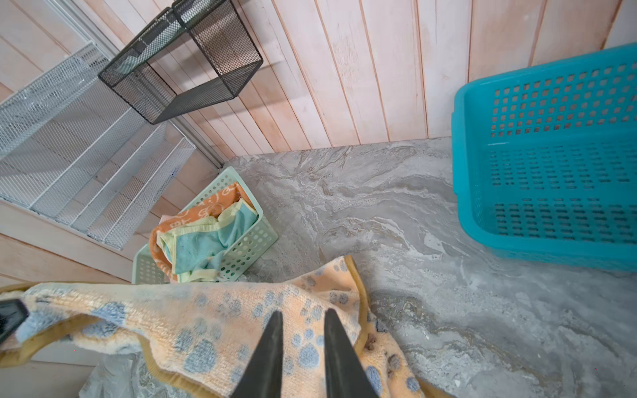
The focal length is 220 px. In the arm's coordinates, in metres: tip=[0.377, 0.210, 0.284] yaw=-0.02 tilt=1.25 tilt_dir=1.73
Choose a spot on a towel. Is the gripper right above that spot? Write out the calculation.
Towel: pixel (129, 322)
Going straight down, the gripper lands at: (402, 375)
Gap right in the image ≈ -0.171 m
Gap up in the image ≈ 0.026 m
Image right, in the arm's axes = (cos(yaw), sin(yaw)) = (cos(-0.02), sin(-0.02)) = (1.000, -0.020)
Image up, in the arm's axes = (-sin(yaw), cos(yaw)) = (0.020, 1.000)
Move = gap right × image right + gap up × image up = -0.171 × (1.000, -0.020) + 0.026 × (0.020, 1.000) = (-0.170, 0.029) m
New position = tip + move = (0.377, 0.210) + (-0.170, 0.029) = (0.207, 0.239) m
Length of the move = √((-0.170)² + 0.029²) = 0.172 m
Lined up (within 0.02 m)? 0.172 ≥ 0.02, so no
